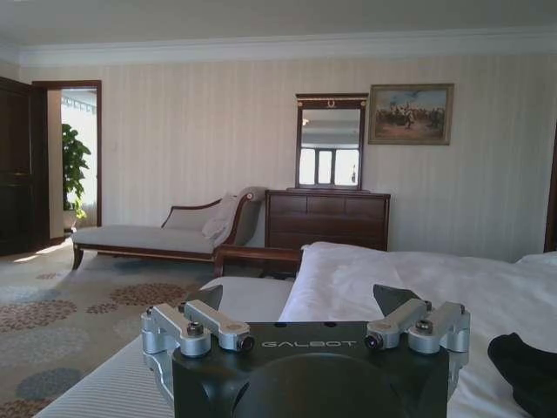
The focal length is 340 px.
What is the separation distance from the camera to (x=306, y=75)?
11.795 ft

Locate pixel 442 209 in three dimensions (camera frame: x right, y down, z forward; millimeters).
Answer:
(1658, -48, 3468)

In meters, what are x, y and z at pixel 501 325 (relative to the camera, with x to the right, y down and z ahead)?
(0.502, 0.251, 0.767)

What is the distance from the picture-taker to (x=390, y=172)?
3.530 meters

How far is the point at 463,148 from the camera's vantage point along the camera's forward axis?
3.395 meters

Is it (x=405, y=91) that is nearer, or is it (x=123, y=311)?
(x=123, y=311)

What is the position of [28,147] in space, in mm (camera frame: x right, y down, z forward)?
(-2955, -784, 4008)

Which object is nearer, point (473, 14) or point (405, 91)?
point (473, 14)

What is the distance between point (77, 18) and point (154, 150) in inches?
55.90

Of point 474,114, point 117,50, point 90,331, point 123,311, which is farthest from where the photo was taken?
point 117,50

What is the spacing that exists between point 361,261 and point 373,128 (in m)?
2.517

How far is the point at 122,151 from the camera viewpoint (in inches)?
157.55

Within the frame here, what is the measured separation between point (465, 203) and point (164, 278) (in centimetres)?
303.7

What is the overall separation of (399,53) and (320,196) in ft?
5.536

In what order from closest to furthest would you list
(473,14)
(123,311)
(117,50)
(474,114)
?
1. (123,311)
2. (473,14)
3. (474,114)
4. (117,50)

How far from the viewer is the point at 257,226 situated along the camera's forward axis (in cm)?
367.5

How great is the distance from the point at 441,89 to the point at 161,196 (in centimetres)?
320.4

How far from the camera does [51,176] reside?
4358 mm

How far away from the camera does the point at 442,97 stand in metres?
3.387

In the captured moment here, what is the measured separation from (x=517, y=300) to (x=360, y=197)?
2224 mm

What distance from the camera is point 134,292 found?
280.2cm

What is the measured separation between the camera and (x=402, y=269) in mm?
1220

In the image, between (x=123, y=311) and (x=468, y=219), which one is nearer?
(x=123, y=311)
